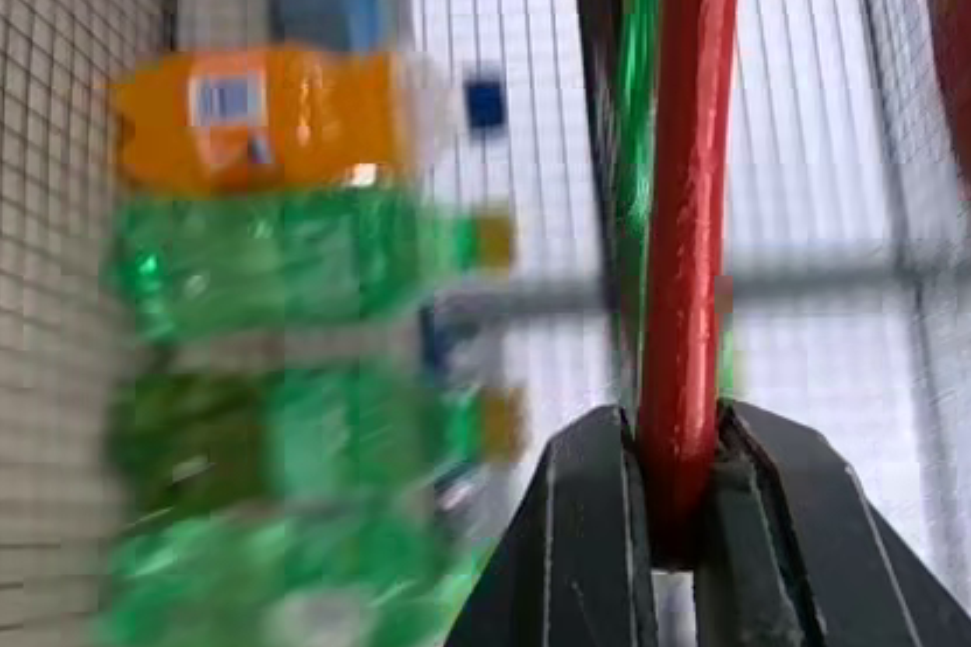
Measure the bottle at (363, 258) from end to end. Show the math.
Actual size ≈ 16.9 cm
Endpoints: (115, 270), (511, 252)
Apparent size = √((511 - 115)² + (270 - 252)²) = 396 px
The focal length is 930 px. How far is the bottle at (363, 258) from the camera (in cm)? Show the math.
Distance = focal length · actual size / apparent size = 930 · 16.9 / 396 = 39.7 cm
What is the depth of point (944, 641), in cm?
6.4
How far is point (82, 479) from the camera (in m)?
0.351
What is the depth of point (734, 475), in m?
0.080
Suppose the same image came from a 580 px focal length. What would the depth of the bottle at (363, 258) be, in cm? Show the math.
Distance = focal length · actual size / apparent size = 580 · 16.9 / 396 = 24.8 cm
